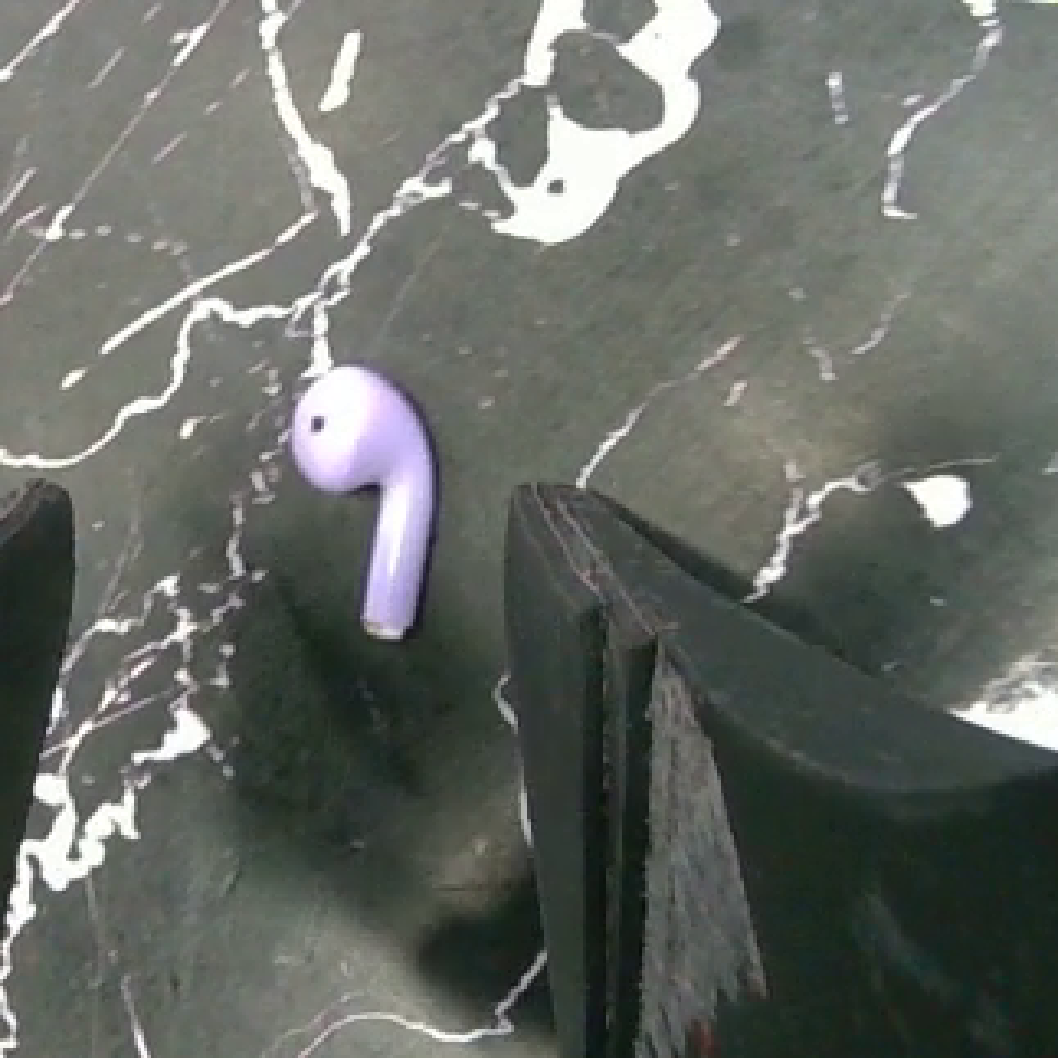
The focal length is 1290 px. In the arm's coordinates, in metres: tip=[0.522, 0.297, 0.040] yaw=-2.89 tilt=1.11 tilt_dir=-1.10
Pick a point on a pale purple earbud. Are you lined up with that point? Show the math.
Pale purple earbud: pixel (358, 430)
Spot straight below the gripper: (343, 514)
Error right in the picture ≈ 0.004 m
Error up in the picture ≈ 0.010 m
Picture right, in the arm's axes = (cos(yaw), sin(yaw)) = (cos(-2.89), sin(-2.89)) = (-0.969, -0.249)
Picture up, in the arm's axes = (-sin(yaw), cos(yaw)) = (0.249, -0.969)
Move = error right · picture right + error up · picture up = 0.004 · (-0.969, -0.249) + 0.010 · (0.249, -0.969) = (-0.001, -0.011) m
New position = tip + move = (0.522, 0.297) + (-0.001, -0.011) = (0.521, 0.286) m
Distance to move = √((-0.001)² + (-0.011)²) = 0.011 m
Lined up (within 0.02 m)? 0.011 < 0.02, so yes
